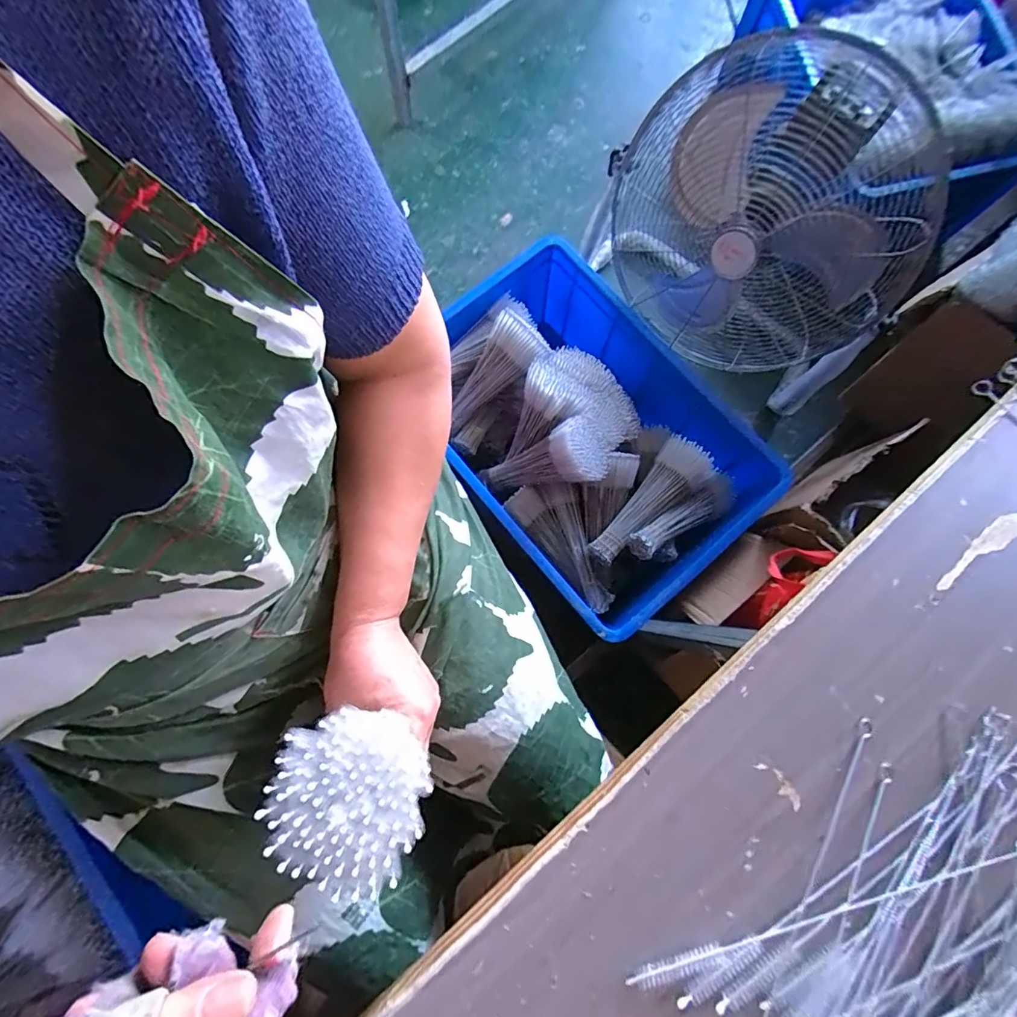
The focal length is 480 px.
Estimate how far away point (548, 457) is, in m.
0.77
